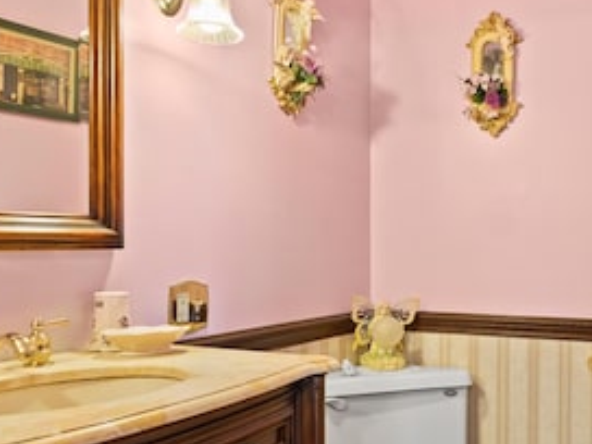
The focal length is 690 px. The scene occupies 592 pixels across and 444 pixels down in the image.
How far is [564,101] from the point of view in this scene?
232 centimetres

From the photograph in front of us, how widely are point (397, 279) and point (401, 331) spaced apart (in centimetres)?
27

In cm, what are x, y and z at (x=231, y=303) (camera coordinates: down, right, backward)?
(24, -17, -213)

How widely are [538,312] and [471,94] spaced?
32.5 inches

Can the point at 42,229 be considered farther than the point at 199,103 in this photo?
No

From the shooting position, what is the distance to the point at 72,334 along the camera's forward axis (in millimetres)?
1712

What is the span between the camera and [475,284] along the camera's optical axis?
250cm

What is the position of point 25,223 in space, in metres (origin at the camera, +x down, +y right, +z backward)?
(0.01, -0.54, -1.61)

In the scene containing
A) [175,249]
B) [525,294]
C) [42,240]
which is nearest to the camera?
[42,240]

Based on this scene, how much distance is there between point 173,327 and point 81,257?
257 mm

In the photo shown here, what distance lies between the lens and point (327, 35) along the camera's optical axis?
2.56 metres

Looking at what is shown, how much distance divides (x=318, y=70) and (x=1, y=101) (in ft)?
3.66

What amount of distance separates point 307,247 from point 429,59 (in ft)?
2.83

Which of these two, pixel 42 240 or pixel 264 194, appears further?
pixel 264 194

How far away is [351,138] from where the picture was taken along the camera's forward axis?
105 inches

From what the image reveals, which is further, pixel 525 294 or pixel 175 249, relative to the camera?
pixel 525 294

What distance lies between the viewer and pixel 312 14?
2.42m

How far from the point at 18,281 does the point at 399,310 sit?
4.52 feet

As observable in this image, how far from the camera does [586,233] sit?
2.26m

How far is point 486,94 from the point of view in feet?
8.03

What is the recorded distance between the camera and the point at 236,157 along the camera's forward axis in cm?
219

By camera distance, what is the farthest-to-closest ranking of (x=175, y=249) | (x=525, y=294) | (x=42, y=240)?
(x=525, y=294), (x=175, y=249), (x=42, y=240)

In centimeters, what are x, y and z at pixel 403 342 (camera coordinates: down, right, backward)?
(46, 41, -260)
